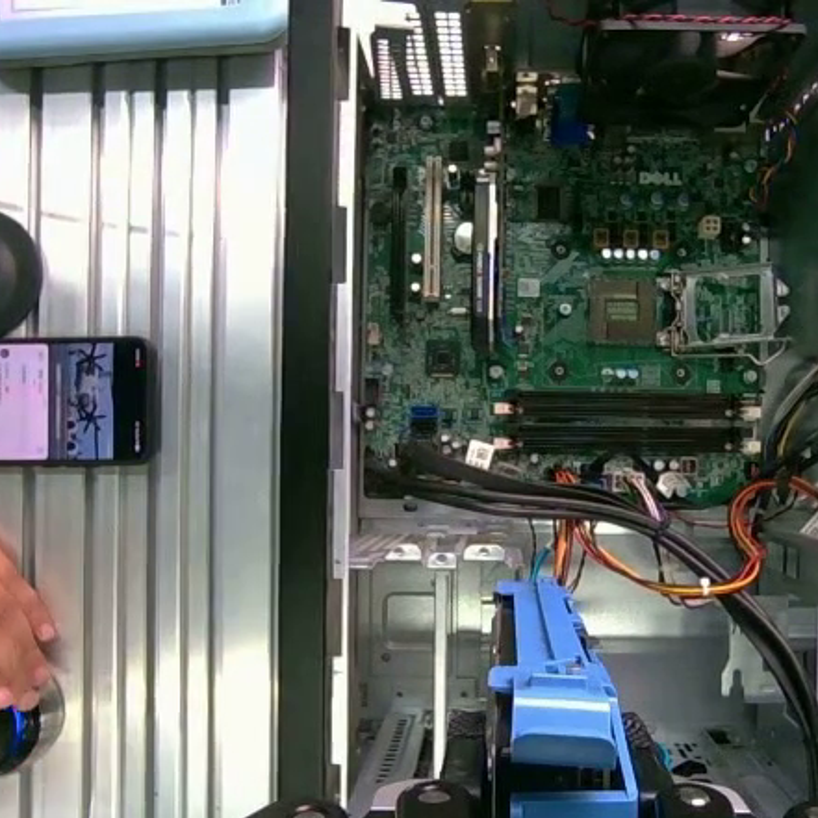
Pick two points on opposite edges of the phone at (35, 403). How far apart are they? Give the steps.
Physical span ≈ 7.6 cm
Endpoints: (35, 340), (35, 462)
Span in pixels = 462 − 340 = 122 px
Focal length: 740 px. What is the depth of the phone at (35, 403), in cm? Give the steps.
Depth = focal length × physical span ÷ span in pixels = 740 × 7.6 ÷ 122 = 46.1 cm
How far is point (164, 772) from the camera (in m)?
0.46
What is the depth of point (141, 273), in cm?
46.5
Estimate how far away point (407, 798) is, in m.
0.11
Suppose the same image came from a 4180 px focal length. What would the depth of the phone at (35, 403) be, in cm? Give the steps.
Depth = focal length × physical span ÷ span in pixels = 4180 × 7.6 ÷ 122 = 260.4 cm
